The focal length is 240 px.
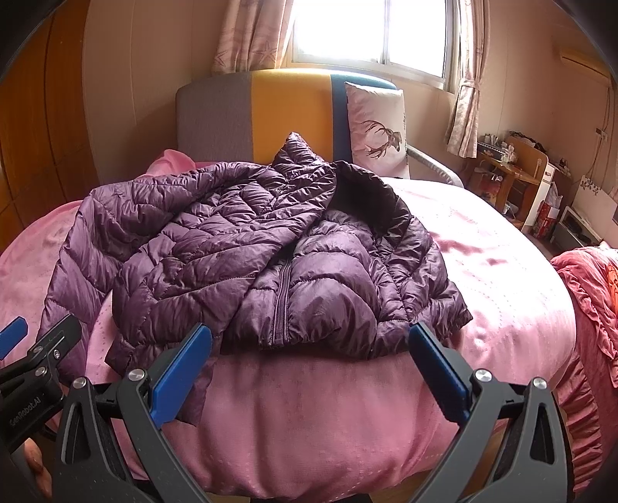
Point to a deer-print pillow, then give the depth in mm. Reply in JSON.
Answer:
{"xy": [379, 128], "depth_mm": 960}

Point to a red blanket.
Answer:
(591, 290)

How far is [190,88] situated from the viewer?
2.764 ft

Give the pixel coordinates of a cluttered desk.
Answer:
(513, 170)

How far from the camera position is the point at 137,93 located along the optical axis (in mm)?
893

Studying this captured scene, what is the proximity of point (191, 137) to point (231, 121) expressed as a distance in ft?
0.696

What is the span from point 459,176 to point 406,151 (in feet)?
3.098

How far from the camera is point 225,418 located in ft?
0.570

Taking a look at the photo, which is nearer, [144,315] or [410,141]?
[144,315]

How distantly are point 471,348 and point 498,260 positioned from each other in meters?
0.255

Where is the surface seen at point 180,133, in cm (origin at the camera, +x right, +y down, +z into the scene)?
(-62.4, -60.6, 92.2)

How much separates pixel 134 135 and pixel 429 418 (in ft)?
5.763

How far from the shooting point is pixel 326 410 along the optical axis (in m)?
0.191

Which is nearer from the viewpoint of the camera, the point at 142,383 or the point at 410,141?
the point at 142,383

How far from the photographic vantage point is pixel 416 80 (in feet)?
3.929

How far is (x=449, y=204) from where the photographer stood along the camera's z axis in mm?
533

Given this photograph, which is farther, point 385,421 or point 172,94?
point 172,94

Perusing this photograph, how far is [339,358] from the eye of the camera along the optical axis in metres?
0.230

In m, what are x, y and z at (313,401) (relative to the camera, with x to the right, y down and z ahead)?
(0.004, 0.135, 0.197)

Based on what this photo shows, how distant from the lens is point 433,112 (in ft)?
4.267
